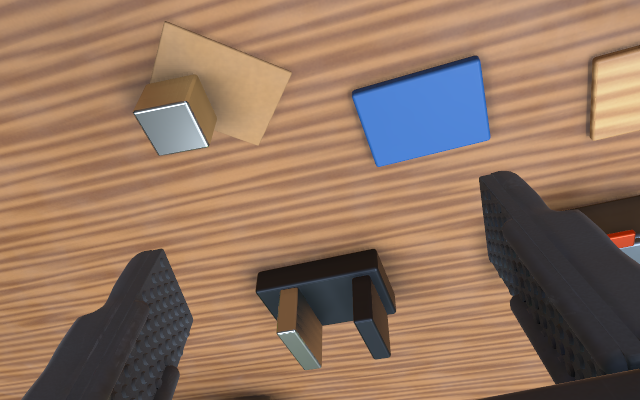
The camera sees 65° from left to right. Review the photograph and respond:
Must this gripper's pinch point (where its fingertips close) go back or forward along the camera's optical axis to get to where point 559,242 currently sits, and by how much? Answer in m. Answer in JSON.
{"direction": "back", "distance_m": 0.049}

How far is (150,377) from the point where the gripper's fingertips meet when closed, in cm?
6.0

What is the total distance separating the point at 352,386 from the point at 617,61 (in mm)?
585

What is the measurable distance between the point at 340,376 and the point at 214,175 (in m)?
0.422

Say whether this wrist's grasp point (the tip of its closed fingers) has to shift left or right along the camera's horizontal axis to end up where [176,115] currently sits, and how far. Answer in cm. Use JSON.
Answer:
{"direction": "left", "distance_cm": 10.8}

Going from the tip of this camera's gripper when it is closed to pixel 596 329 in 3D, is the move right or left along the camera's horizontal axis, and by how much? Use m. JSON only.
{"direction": "right", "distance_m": 0.043}

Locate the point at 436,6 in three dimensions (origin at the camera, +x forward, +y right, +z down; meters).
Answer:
(0.352, 0.082, -0.136)

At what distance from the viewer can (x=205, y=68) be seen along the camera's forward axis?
0.386 m

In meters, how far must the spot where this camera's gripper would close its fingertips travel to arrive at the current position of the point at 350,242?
0.382

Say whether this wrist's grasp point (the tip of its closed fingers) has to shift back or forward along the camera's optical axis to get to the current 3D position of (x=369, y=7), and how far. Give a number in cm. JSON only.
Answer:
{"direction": "forward", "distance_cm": 20.1}

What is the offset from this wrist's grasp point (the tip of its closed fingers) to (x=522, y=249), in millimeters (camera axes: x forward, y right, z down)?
(-44, 42, -5)

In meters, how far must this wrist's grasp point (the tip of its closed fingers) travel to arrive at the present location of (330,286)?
0.393

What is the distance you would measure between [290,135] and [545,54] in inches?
8.29

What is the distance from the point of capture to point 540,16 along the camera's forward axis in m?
0.356

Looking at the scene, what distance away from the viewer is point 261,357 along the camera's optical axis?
2.338 ft

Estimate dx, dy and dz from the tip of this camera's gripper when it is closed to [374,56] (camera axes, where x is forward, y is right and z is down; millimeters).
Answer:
(227, 39, -125)

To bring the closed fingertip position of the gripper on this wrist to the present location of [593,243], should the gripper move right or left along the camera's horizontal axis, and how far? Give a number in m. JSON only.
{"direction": "right", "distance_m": 0.053}

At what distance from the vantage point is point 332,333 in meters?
0.663

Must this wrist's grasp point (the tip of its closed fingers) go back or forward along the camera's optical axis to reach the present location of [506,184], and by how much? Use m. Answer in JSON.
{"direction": "back", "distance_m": 0.020}

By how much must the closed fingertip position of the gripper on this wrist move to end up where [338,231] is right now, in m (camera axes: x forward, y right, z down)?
(0.368, 0.017, 0.017)
